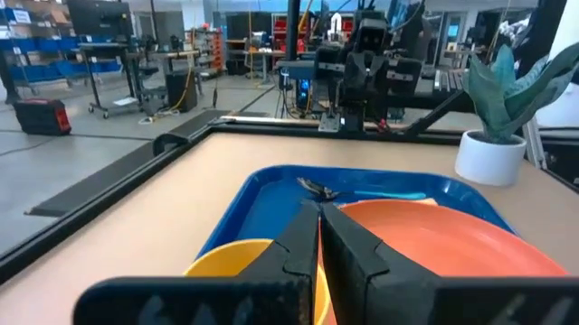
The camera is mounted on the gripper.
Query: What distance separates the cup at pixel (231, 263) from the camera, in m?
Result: I'd estimate 0.196 metres.
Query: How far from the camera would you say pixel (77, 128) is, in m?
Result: Around 3.742 metres.
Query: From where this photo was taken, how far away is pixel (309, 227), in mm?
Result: About 83 millimetres.
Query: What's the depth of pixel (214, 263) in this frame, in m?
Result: Estimated at 0.190 metres.
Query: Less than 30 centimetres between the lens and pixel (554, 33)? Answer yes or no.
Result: No
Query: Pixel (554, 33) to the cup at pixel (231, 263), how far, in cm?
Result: About 76.6 centimetres, straight-line.
